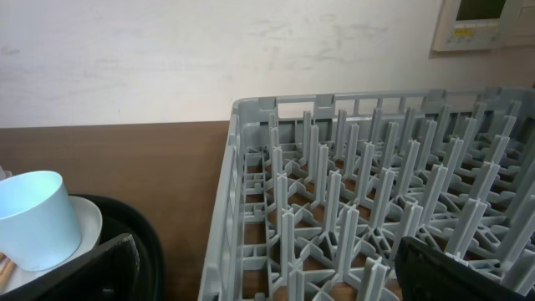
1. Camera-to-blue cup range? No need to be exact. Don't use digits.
Ten inches
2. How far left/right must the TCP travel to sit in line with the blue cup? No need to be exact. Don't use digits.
Left by eight inches
